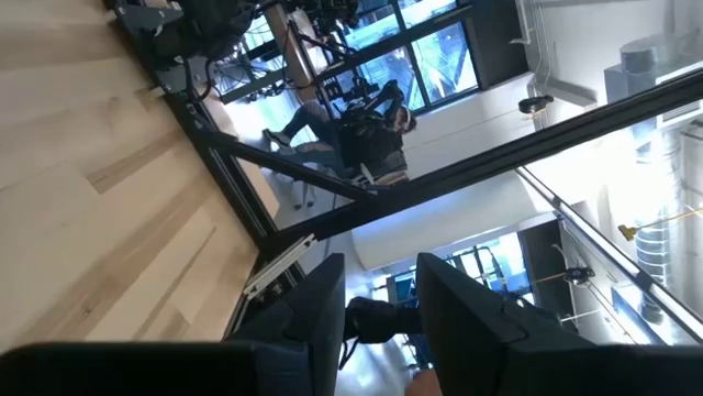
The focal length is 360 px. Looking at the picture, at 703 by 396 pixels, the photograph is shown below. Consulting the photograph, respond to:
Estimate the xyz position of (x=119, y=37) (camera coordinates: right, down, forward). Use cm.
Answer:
(-32.5, -22.6, 48.7)

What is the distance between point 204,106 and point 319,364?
61.7 cm

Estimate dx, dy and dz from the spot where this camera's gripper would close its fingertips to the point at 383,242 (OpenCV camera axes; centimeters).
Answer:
(38.5, 52.1, 458.3)

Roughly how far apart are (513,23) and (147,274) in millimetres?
4925

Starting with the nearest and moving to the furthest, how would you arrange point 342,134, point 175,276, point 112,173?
point 112,173 → point 175,276 → point 342,134

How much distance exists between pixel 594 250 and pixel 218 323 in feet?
10.863

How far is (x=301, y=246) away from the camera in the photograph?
62.0cm

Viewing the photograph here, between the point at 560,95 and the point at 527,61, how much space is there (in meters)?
0.836

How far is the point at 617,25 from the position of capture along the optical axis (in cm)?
288.0

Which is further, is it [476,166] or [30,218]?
[476,166]

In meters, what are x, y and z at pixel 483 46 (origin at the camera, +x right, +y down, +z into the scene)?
(1.588, -1.886, 4.316)

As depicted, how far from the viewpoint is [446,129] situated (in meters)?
4.444

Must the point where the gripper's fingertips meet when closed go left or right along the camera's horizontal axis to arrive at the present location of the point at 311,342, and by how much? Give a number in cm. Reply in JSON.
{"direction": "left", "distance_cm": 1.7}

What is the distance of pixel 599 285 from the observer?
13.925 ft

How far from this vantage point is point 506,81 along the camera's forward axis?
14.307 feet

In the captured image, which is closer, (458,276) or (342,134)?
(458,276)

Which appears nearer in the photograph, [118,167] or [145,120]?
[118,167]

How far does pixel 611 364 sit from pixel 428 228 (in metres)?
4.654

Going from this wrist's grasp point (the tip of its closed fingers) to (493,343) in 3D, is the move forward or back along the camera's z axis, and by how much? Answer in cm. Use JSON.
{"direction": "back", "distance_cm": 4.9}

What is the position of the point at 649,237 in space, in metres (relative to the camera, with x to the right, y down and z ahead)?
(2.335, 0.281, 2.774)

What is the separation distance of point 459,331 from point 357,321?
687 millimetres

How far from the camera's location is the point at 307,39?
1.862 meters

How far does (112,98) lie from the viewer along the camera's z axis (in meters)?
0.435

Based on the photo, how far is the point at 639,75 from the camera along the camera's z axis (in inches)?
90.80

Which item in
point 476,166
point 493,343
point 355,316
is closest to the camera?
point 493,343

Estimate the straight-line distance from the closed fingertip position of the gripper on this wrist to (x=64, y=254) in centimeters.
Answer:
33.4

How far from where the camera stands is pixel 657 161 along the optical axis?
2.523 meters
